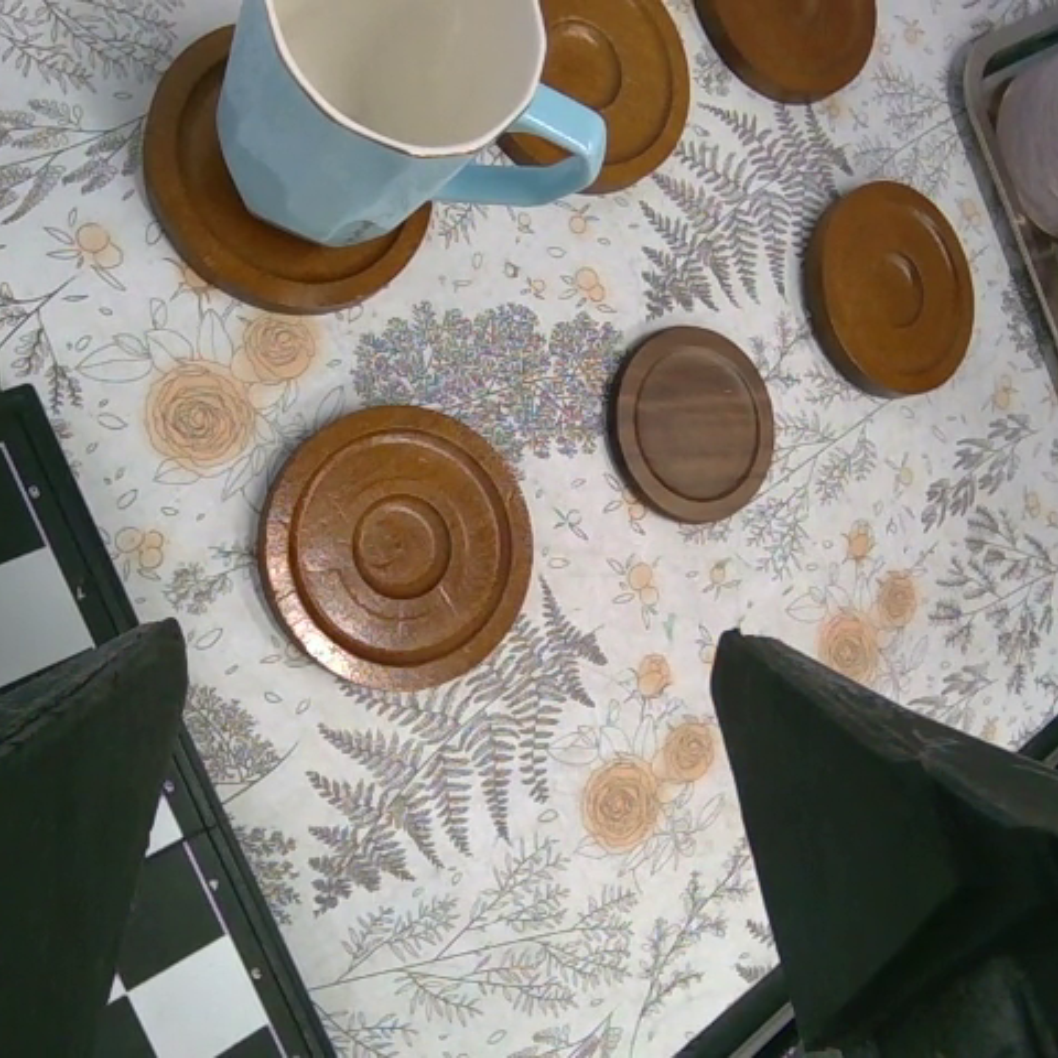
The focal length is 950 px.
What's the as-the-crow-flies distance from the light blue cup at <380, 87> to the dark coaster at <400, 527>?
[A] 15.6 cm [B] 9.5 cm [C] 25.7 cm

[A] 15.6 cm

